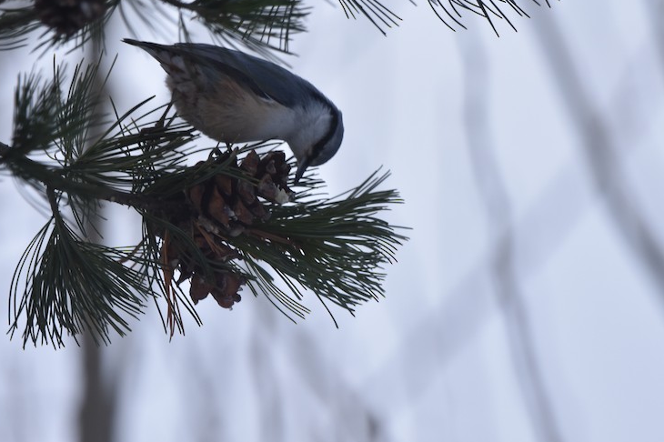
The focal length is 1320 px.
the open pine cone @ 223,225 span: 7.8 centimeters.
